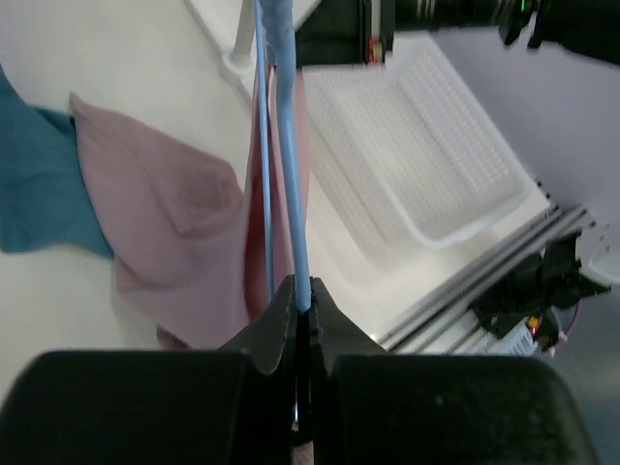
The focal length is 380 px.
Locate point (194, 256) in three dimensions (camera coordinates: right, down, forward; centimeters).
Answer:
(-14.3, 2.5, 46.1)

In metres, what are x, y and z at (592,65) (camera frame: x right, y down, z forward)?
(0.507, -0.308, 0.675)

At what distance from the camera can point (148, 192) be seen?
1.537 ft

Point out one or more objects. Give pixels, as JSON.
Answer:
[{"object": "light-blue hanger", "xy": [293, 174]}]

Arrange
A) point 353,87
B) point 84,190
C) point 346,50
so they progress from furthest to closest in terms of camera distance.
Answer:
point 353,87 > point 84,190 > point 346,50

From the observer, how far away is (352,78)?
63.3cm

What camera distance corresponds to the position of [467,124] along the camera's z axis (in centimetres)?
62.1

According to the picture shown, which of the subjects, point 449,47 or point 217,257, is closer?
point 217,257

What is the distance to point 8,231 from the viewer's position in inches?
15.39

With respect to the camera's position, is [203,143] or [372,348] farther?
[203,143]

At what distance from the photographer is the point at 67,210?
16.24 inches

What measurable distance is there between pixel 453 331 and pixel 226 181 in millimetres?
393

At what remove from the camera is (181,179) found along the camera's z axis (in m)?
0.493

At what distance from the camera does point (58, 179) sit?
1.388 feet

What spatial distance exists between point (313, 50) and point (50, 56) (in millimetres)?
407

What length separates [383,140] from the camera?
2.109 feet

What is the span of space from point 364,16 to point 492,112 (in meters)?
0.683

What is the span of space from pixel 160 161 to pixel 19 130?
149 mm
